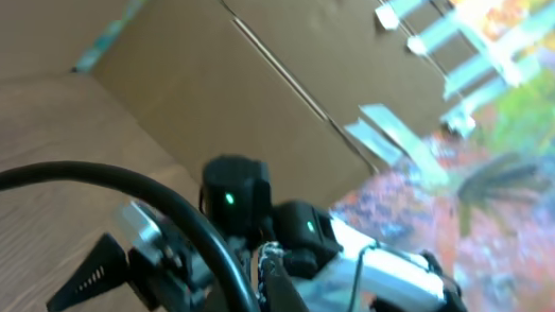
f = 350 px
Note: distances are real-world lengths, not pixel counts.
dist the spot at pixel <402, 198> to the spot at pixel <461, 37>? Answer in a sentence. Going straight from the spot at pixel <402, 198> to the spot at pixel <461, 37> covers 47.0 centimetres.
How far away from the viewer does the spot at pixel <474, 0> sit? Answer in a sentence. Relative to the camera, the spot at pixel <474, 0> sits at a depth of 85.7 centimetres.
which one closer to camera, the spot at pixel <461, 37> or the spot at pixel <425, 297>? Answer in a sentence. Of the spot at pixel <461, 37> and the spot at pixel <425, 297>, the lower depth value goes to the spot at pixel <425, 297>.
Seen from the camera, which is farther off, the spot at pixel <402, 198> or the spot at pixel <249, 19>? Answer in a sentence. In terms of distance to the camera, between the spot at pixel <402, 198> and the spot at pixel <249, 19> the larger belongs to the spot at pixel <402, 198>.
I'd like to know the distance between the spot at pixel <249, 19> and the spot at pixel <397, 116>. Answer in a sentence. The distance from the spot at pixel <249, 19> to the spot at pixel <397, 116> is 48.2 centimetres.
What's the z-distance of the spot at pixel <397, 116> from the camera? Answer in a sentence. Looking through the camera, the spot at pixel <397, 116> is about 96.5 centimetres away.
